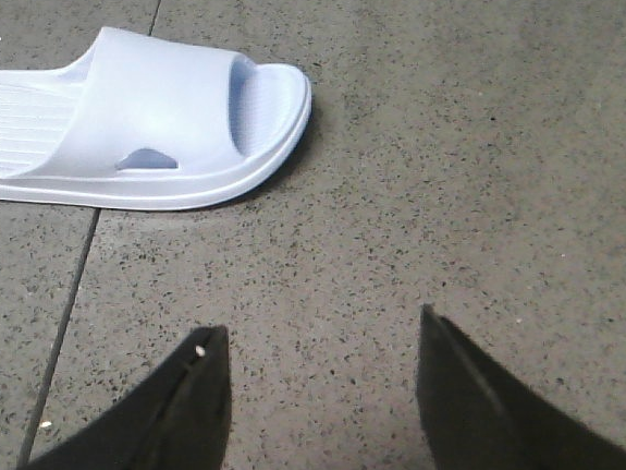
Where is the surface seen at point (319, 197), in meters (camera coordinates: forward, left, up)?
(0.309, -0.004, 0.021)

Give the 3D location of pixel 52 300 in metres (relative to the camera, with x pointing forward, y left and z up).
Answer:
(0.270, 0.130, -0.032)

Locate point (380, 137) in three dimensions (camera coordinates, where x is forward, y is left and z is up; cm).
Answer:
(33.8, -4.3, 6.1)

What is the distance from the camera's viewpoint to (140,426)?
0.077 meters

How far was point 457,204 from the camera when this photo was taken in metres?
0.307

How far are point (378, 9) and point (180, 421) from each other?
402 mm

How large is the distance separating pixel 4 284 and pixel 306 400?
165 mm

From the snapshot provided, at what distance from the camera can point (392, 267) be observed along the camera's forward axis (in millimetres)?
282

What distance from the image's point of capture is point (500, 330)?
262mm

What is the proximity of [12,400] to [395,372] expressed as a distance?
0.171 m

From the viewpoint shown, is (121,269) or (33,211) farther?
(33,211)

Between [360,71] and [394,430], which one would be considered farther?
[360,71]

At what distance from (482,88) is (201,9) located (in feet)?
0.738

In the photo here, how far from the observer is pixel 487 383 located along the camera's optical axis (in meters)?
0.085

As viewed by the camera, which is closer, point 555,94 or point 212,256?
point 212,256

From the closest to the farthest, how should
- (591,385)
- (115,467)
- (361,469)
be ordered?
(115,467) → (361,469) → (591,385)

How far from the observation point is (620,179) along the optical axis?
1.045ft

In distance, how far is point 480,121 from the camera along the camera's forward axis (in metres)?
0.346

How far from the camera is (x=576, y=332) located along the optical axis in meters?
0.262

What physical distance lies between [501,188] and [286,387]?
170 mm

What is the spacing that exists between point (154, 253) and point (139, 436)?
0.729ft

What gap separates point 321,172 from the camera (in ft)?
1.053

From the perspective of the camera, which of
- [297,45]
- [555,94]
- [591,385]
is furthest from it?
[297,45]
